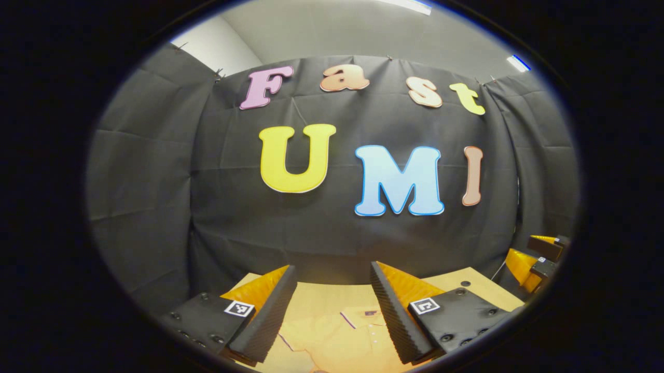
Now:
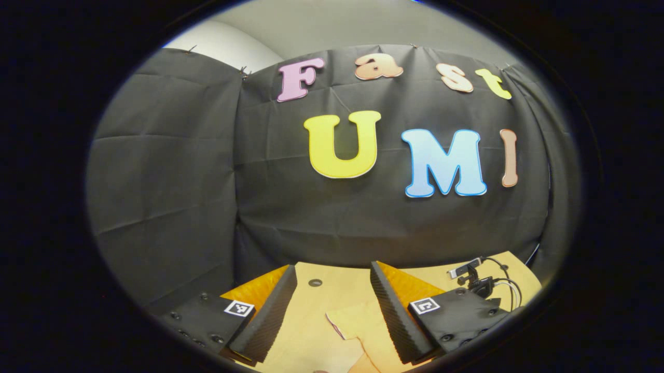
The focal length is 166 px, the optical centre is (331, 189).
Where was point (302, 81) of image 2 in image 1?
[267, 89]
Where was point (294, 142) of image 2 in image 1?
[248, 152]
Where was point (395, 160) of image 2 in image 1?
[346, 176]
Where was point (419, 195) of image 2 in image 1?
[369, 213]
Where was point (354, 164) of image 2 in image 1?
[303, 179]
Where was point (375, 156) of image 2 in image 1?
[325, 171]
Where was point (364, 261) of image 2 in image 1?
[311, 278]
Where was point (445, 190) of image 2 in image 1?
[397, 210]
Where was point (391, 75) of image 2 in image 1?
[356, 88]
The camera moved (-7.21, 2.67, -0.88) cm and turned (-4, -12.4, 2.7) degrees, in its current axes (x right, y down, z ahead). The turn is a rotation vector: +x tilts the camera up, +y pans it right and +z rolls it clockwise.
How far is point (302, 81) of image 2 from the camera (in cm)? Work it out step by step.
Match in image 1: (267, 89)
Lens distortion: too large to triangulate
Estimated depth ≈ 89.4 cm
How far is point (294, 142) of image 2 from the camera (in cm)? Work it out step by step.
Match in image 1: (248, 152)
Lens distortion: too large to triangulate
Estimated depth ≈ 82.7 cm
